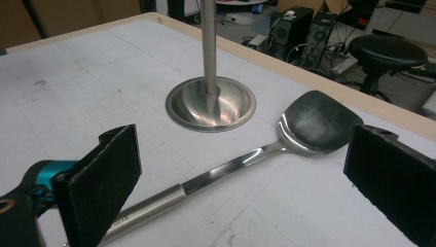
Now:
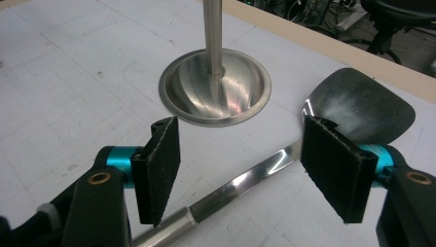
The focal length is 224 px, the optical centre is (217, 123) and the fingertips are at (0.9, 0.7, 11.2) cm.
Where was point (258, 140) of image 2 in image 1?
[241, 143]
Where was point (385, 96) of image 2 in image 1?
[342, 111]
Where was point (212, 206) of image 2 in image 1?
[199, 184]
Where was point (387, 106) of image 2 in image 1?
[344, 118]
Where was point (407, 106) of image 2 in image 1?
[358, 118]
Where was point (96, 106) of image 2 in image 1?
[114, 114]
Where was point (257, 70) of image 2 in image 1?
[246, 92]
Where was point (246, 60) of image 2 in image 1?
[237, 85]
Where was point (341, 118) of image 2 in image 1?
[310, 128]
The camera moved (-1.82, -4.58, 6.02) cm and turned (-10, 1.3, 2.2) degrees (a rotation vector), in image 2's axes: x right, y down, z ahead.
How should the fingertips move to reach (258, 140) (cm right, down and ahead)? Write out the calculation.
Match in image 1: (241, 143)
Lens distortion: small
With the camera's turn undone = (241, 143) rotated by (10, -1.3, -2.2) degrees = (236, 103)
Shift in y = 103 - 140 = -37 px
Pixels from centre = 103 - 123 = -20 px
Depth = (focal length * move down - pixels from centre * move ahead) / shift = (224 * (-4.58) - (-20) * 6.02) / (-37) = (-1025.92 - (-120.4)) / (-37) = -905.52 / (-37) = 24.5 cm
Right of the camera = (x - centre x) * depth / focal length = (258 - 217) * 24.5 / 224 = 4.5 cm
Down from the camera = (y - centre y) * depth / focal length = (140 - 123) * 24.5 / 224 = 1.9 cm
From the fingertips = (right, down, depth) - fingertips = (4.5, 1.9, 24.5) - (0.9, 0.7, 11.2) = (3.6, 1.2, 13.3) cm
Between the fingers? no
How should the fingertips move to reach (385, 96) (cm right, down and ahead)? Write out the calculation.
Match in image 1: (342, 111)
Lens distortion: small
With the camera's turn undone = (342, 111) rotated by (10, -1.3, -2.2) degrees = (337, 67)
Shift in x = 337 - 385 = -48 px
Pixels from centre = 337 - 217 = 120 px
Depth = (focal length * move right - pixels from centre * move ahead) / shift = (224 * (-1.82) - 120 * 6.02) / (-48) = (-407.68 - 722.4) / (-48) = -1130.08 / (-48) = 23.5 cm
Right of the camera = (x - centre x) * depth / focal length = (385 - 217) * 23.5 / 224 = 17.6 cm
Down from the camera = (y - centre y) * depth / focal length = (96 - 123) * 23.5 / 224 = -2.8 cm
From the fingertips = (right, down, depth) - fingertips = (17.6, -2.8, 23.5) - (0.9, 0.7, 11.2) = (16.7, -3.5, 12.3) cm
Between the fingers? no
